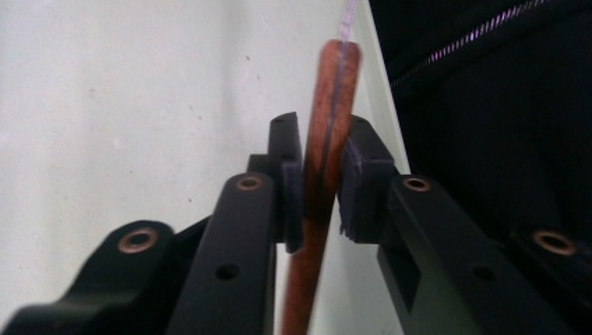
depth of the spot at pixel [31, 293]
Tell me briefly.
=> Roughly 6.5 in from the viewpoint.
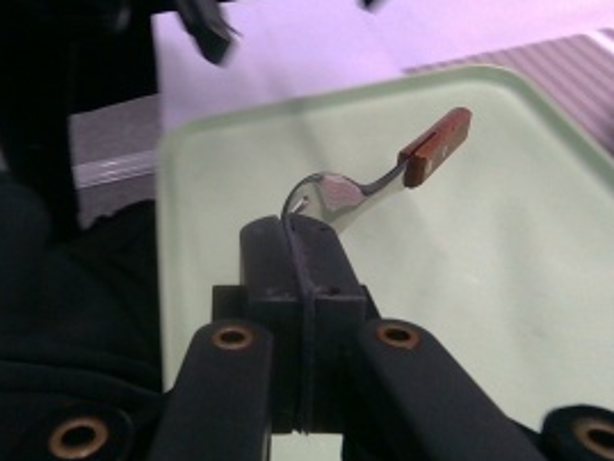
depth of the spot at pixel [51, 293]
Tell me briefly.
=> Roughly 10.5 in from the viewpoint.
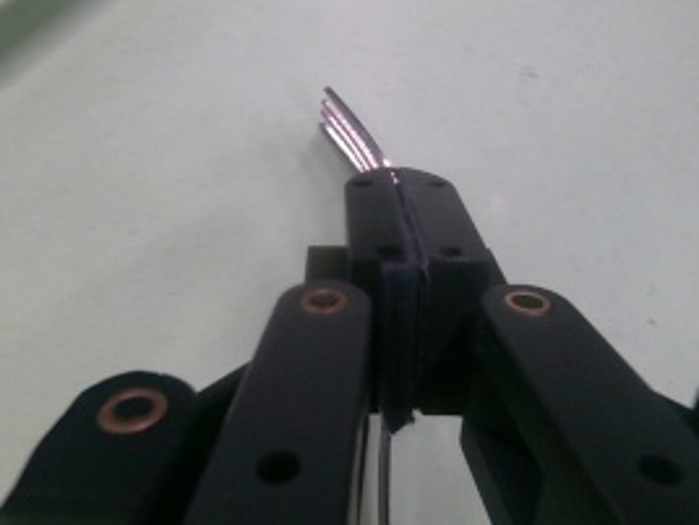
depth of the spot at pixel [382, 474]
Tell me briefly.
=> Roughly 4.6 in from the viewpoint.
